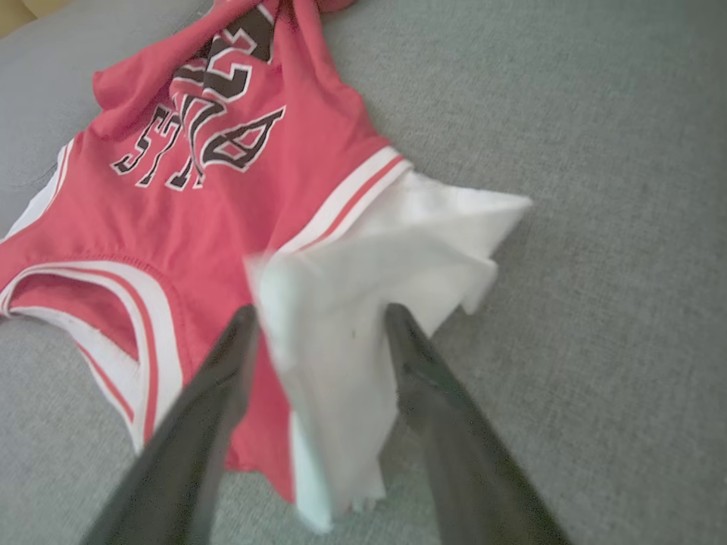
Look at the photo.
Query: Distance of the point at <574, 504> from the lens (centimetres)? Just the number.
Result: 10.9
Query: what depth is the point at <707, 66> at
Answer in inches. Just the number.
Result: 6.6
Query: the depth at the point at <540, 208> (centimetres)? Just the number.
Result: 15.2
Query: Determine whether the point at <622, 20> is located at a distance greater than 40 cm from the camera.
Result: No
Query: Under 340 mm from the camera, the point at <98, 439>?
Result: Yes
